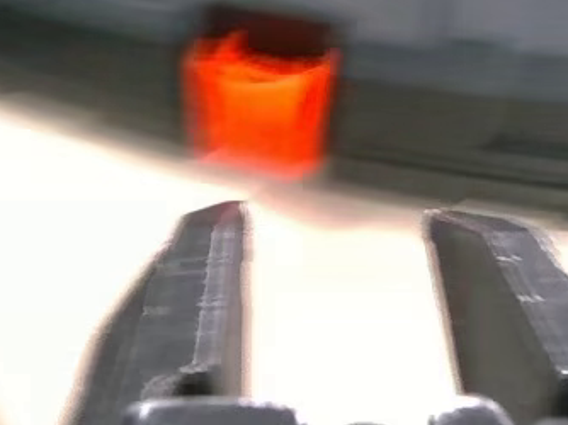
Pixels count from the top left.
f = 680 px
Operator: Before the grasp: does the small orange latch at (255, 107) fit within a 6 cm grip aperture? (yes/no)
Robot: yes
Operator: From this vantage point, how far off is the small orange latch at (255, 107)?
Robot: 0.165 m
